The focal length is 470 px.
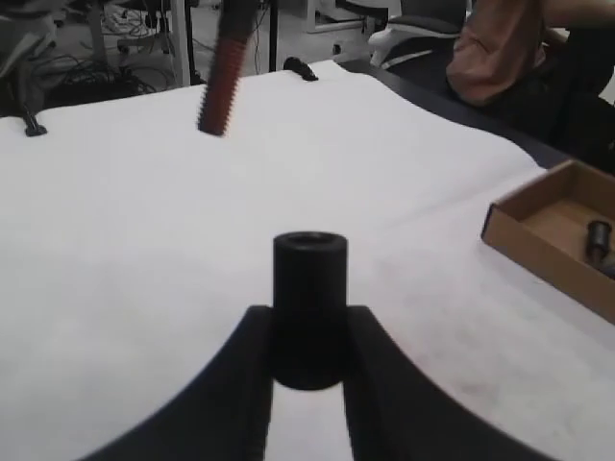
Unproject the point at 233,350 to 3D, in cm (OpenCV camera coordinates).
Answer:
(-1.4, 2.7, 9.2)

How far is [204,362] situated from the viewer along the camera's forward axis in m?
0.316

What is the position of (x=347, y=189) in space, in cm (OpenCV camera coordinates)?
(4.3, -2.2, 50.3)

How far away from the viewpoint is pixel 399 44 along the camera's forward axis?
1.673 meters

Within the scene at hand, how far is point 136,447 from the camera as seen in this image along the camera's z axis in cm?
6.2

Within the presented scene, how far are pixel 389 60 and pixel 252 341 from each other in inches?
69.40

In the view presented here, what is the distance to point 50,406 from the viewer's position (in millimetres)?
283

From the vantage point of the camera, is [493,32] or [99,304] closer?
[99,304]

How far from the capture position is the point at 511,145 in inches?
23.78

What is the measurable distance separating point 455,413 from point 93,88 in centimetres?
227.0

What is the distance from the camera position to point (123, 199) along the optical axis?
46.1 centimetres

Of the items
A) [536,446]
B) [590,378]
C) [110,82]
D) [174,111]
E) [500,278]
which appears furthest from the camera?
[110,82]

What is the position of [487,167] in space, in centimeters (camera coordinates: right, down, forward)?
(21.4, -5.0, 56.1)

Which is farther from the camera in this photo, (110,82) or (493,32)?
(110,82)

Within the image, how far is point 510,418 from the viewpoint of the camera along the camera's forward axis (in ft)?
0.982

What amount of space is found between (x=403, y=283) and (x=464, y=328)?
0.194 ft

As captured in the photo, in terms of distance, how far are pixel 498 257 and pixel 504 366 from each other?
122 mm

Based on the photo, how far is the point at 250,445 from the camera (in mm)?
77

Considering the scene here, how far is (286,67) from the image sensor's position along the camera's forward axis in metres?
0.808

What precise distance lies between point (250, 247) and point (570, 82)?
4.059ft

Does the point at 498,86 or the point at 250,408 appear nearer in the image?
the point at 250,408

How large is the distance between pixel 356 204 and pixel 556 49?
3.962 ft

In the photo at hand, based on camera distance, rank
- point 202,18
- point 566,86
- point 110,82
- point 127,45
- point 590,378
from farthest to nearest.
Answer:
point 202,18 → point 127,45 → point 110,82 → point 566,86 → point 590,378
